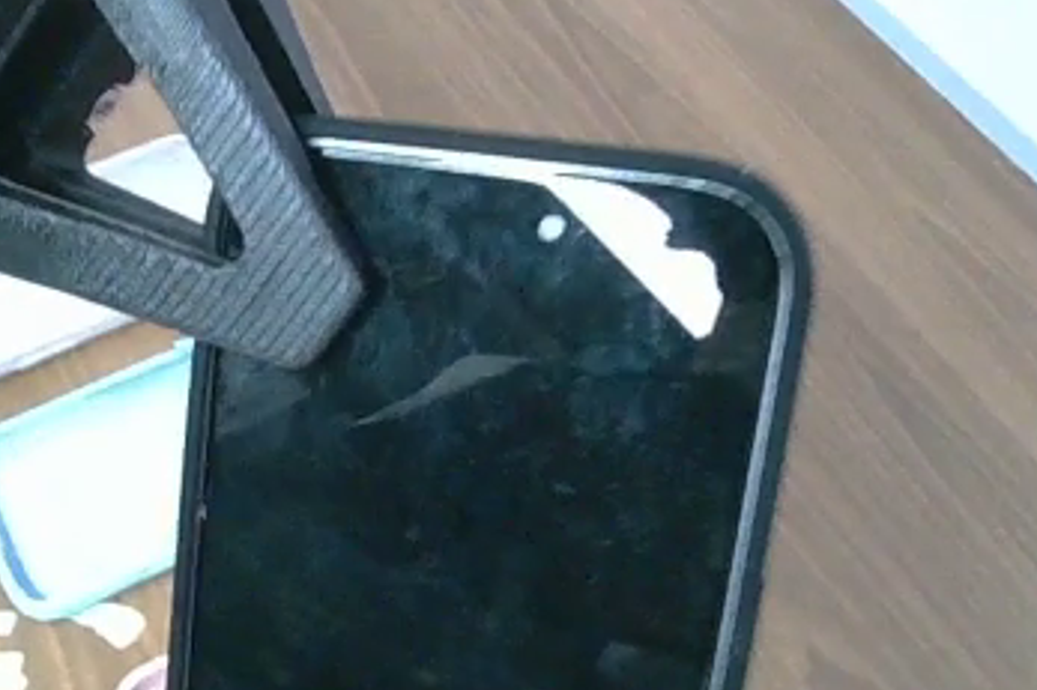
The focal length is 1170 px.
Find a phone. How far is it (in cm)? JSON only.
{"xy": [476, 533], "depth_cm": 14.6}
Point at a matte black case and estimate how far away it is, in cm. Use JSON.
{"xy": [608, 162], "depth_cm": 13.5}
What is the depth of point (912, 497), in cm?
42.0
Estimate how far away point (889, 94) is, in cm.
52.9
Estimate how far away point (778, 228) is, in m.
0.130
